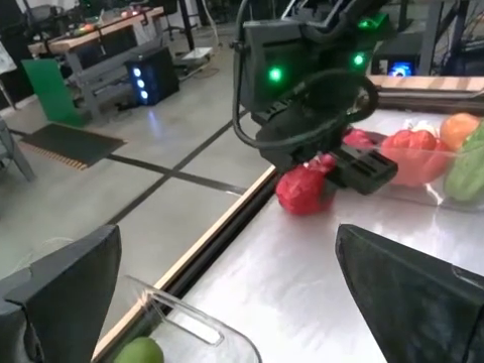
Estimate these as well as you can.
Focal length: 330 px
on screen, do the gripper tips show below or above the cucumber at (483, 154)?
In the shot, the gripper tips are below the cucumber at (483, 154).
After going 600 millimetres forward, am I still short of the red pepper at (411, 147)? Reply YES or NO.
NO.
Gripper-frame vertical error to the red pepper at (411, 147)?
Go 43 millimetres down.
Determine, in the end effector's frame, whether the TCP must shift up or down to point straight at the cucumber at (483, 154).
You'd move down.
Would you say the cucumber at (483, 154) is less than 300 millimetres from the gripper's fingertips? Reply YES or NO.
NO.
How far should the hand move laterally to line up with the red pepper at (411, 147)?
My estimate is 266 millimetres right.
